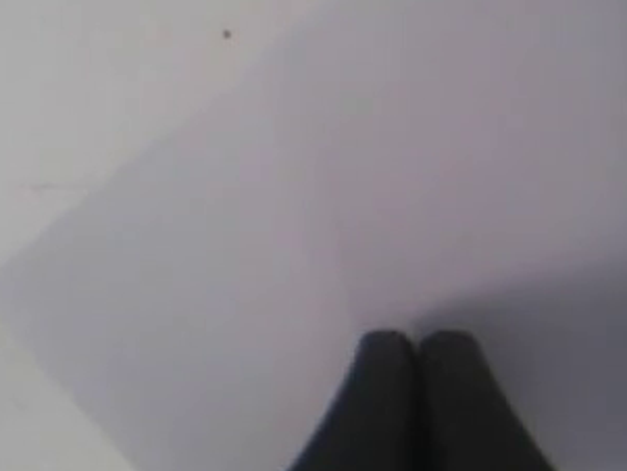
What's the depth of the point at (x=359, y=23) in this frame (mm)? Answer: 114
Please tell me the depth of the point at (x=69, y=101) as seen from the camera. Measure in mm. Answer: 118
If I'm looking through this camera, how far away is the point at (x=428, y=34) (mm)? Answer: 114
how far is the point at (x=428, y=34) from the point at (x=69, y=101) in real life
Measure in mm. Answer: 41
